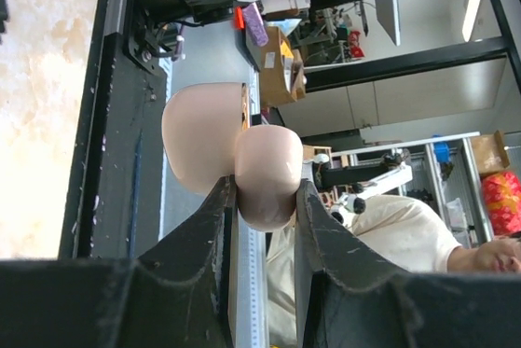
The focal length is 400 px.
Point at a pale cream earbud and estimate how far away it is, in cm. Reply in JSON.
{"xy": [268, 151], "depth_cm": 12.2}
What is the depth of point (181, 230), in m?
0.095
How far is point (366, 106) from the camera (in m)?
4.890
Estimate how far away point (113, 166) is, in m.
0.438
